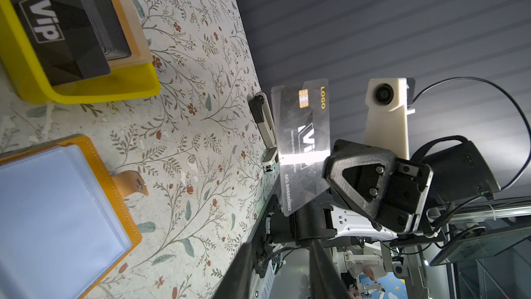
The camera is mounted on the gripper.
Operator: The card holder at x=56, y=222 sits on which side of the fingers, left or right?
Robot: left
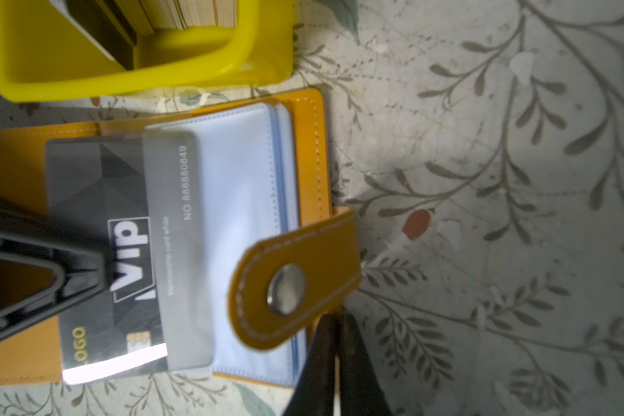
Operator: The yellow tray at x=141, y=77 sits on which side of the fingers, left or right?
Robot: left
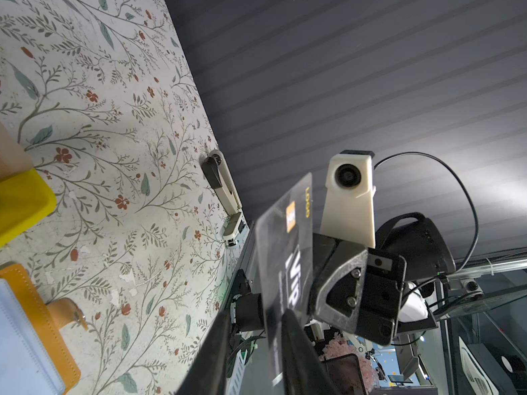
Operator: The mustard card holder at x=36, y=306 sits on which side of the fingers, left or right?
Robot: left
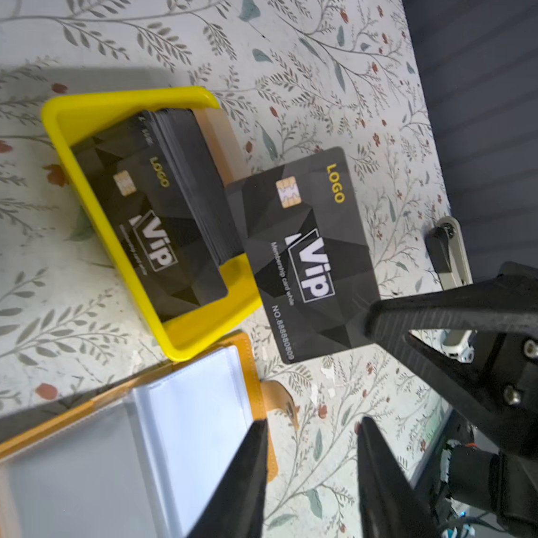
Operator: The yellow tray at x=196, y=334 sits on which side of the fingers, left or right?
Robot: left
